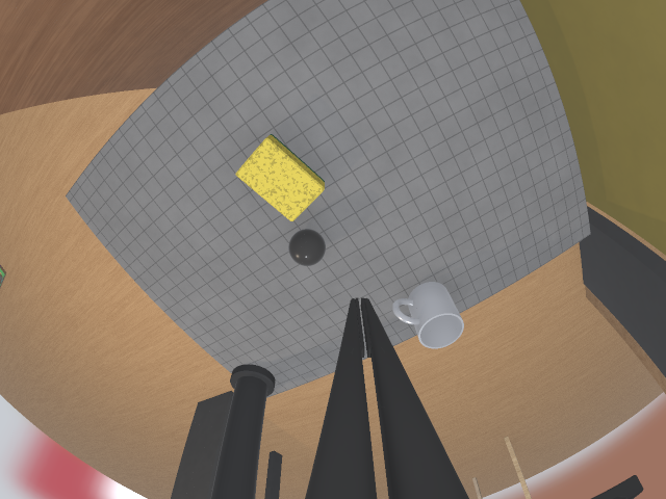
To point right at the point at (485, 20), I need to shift 19 centimetres to the right and 21 centimetres up.
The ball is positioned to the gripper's left.
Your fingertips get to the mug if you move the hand 13 centimetres to the right, 19 centimetres down and 25 centimetres forward.
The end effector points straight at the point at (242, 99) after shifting 12 centimetres to the left and 9 centimetres up.
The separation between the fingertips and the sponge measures 28 centimetres.
